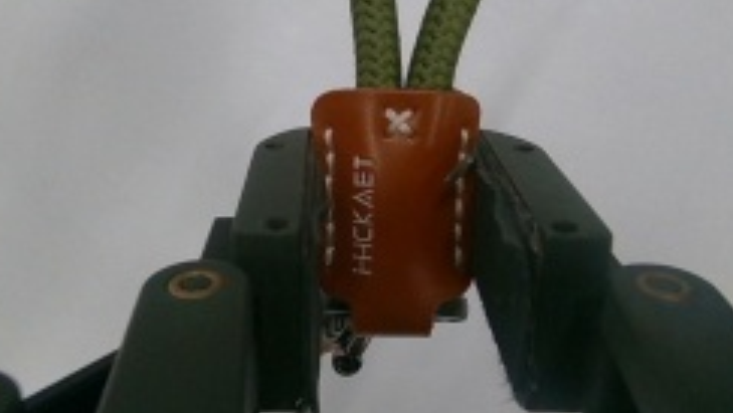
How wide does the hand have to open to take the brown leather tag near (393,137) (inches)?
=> Around 0.8 in, I'd say.
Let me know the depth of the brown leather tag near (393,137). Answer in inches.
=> Looks like 3.7 in.
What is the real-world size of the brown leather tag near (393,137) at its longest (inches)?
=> I'd say 1.4 in.
